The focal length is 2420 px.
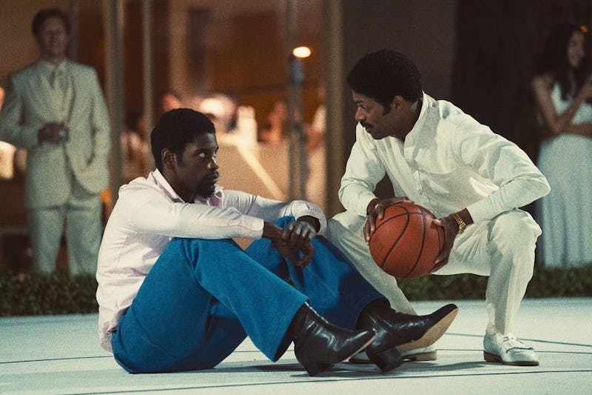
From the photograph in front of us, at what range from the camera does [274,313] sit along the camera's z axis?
815 centimetres

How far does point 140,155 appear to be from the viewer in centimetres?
2085

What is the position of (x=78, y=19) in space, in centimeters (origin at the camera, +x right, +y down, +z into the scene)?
(-182, -148, 2023)

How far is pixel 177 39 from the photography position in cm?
2140

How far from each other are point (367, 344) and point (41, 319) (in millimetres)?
7754

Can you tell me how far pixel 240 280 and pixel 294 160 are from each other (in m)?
13.3

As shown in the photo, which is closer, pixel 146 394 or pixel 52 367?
pixel 146 394

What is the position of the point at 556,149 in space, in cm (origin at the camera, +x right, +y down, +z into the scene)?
(207, -38, 1923)

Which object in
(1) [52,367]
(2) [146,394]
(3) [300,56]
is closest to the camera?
(2) [146,394]

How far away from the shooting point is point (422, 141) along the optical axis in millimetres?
9759

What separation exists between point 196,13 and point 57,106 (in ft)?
10.0

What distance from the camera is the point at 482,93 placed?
20.0 m

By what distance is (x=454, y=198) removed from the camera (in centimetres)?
999

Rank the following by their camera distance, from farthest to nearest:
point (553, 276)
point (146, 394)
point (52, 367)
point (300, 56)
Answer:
1. point (300, 56)
2. point (553, 276)
3. point (52, 367)
4. point (146, 394)

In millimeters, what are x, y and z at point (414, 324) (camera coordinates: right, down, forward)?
(421, 454, 8636)

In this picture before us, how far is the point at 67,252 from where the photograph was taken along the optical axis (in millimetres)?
19120

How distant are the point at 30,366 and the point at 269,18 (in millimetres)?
11375

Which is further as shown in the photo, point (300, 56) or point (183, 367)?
point (300, 56)

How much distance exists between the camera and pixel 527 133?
64.0ft

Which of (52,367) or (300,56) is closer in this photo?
(52,367)

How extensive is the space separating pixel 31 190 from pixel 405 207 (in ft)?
33.3

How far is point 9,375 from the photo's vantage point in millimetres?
9736

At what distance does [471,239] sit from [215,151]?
123cm
